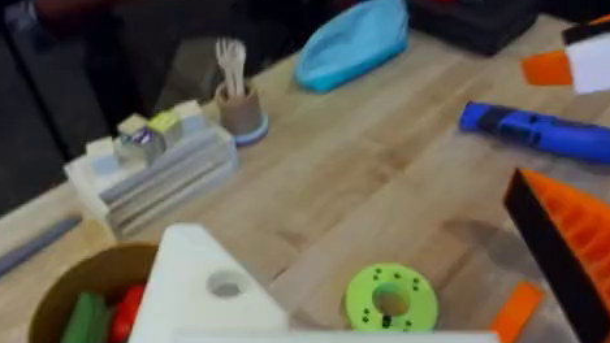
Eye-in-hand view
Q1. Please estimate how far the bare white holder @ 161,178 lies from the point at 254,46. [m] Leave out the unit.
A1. 2.129

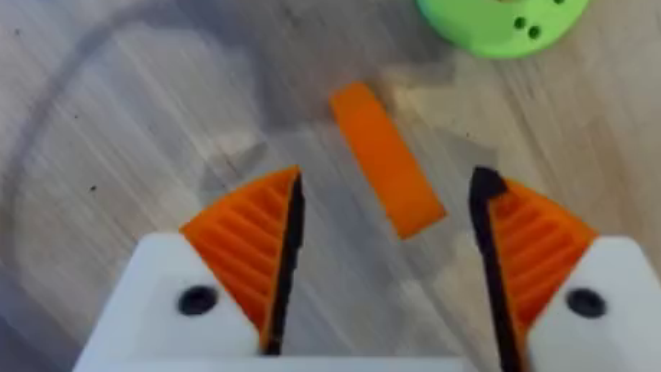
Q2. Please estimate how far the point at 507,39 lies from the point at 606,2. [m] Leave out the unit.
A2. 0.066

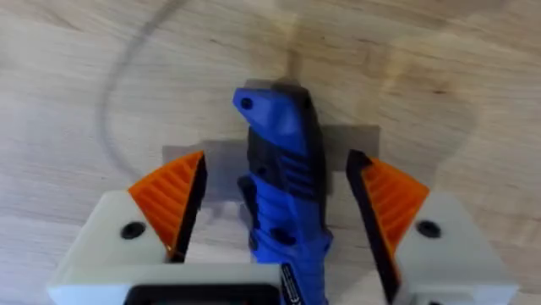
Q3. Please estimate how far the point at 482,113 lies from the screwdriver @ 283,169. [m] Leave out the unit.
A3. 0.143

